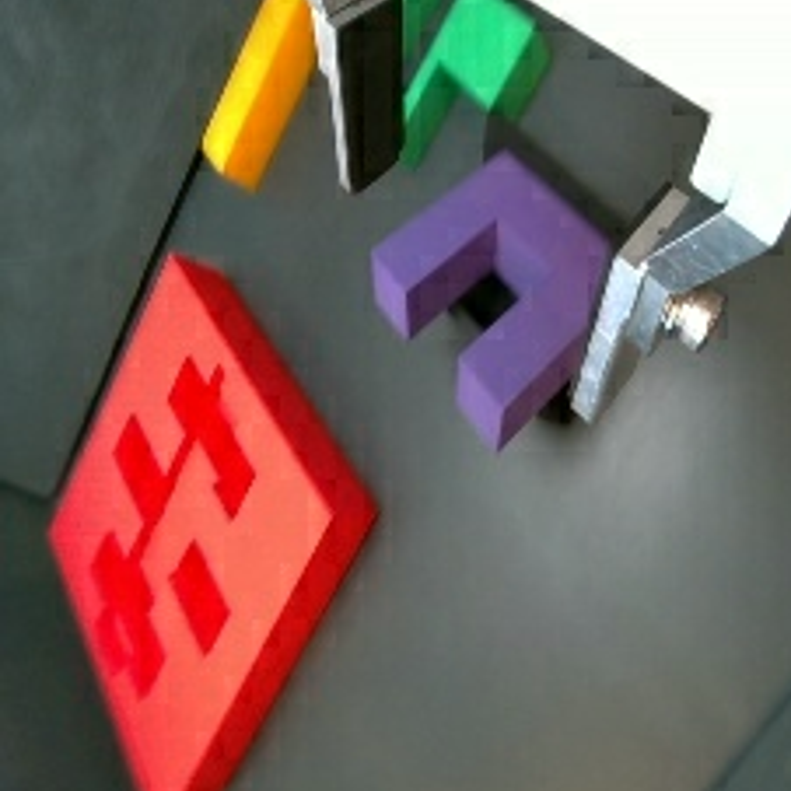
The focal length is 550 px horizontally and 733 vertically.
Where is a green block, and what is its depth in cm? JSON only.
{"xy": [488, 47], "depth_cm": 34.2}
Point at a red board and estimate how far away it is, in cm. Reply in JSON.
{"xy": [208, 523], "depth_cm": 39.1}
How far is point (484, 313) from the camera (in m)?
0.353
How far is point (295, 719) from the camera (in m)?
0.403
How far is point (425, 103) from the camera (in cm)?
37.1
